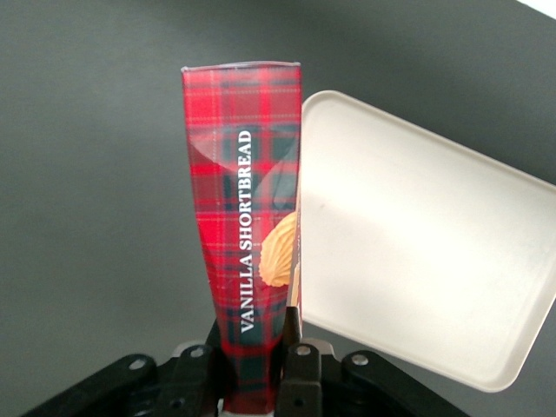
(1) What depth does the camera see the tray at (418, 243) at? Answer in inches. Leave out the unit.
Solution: 16.3
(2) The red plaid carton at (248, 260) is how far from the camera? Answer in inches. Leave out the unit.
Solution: 4.9
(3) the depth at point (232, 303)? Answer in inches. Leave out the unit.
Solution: 5.0
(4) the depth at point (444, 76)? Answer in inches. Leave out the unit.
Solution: 15.9
